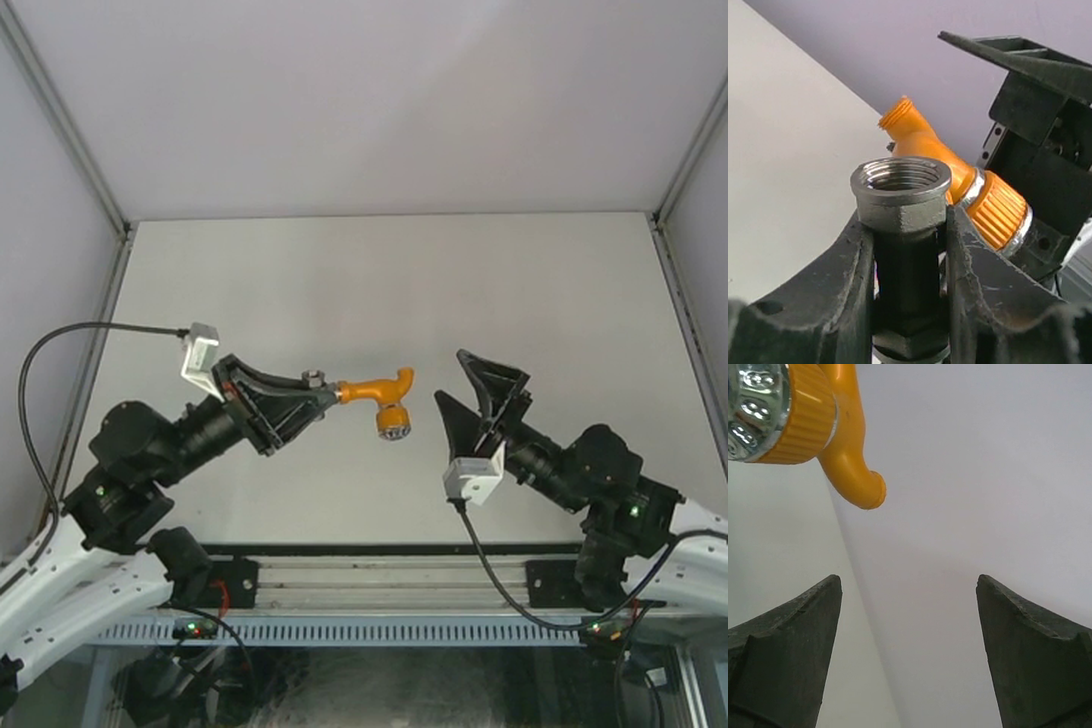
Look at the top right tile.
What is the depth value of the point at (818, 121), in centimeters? 73.9 centimeters
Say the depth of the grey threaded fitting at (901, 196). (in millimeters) 114 millimeters
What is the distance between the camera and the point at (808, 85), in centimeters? 79.1 centimeters
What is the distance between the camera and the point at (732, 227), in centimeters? 53.1 centimeters
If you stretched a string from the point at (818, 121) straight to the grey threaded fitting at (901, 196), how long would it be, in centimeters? 64.8 centimeters
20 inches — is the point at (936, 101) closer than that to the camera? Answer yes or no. no
